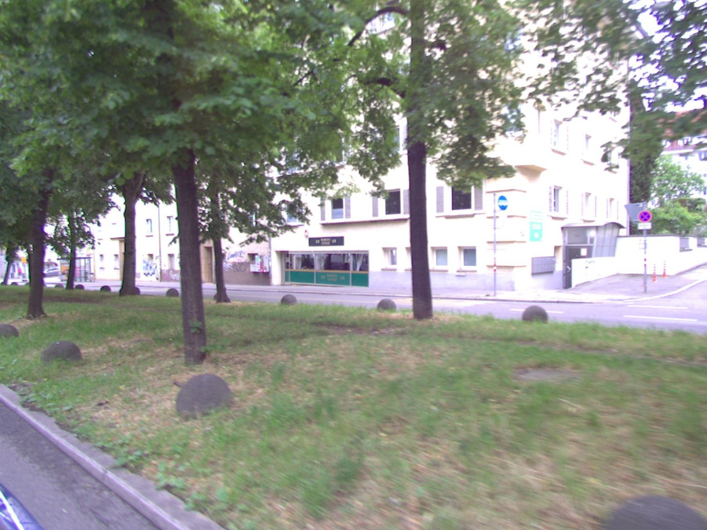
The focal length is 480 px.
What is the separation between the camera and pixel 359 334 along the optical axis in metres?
8.26

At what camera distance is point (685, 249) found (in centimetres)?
2360

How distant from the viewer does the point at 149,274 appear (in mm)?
43827

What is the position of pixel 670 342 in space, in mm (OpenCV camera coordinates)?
(4032, 958, 5866)

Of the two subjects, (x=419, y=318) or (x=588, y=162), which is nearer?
(x=419, y=318)

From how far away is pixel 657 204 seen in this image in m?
61.6

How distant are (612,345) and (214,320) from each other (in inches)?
307

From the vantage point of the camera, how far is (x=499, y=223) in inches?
692

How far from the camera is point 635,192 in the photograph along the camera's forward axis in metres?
34.3

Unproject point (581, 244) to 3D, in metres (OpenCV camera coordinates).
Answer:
(10.57, -0.90, 21.71)

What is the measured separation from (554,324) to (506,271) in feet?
38.7

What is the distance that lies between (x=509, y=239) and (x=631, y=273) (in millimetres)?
8613

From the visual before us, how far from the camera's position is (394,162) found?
35.4 feet

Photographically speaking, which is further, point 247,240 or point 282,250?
point 282,250

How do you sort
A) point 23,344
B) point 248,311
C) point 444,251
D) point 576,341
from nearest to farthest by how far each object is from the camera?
point 576,341 → point 23,344 → point 248,311 → point 444,251

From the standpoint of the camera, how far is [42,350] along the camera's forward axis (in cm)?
837

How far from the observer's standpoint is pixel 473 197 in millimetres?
20153

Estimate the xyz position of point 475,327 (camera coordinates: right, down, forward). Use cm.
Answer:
(205, 101, 795)

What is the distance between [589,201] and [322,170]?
2015 centimetres

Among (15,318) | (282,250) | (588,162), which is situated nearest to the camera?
(15,318)

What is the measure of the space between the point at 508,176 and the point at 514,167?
0.25 m

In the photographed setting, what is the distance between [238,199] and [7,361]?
448 cm

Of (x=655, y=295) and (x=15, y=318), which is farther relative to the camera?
(x=655, y=295)
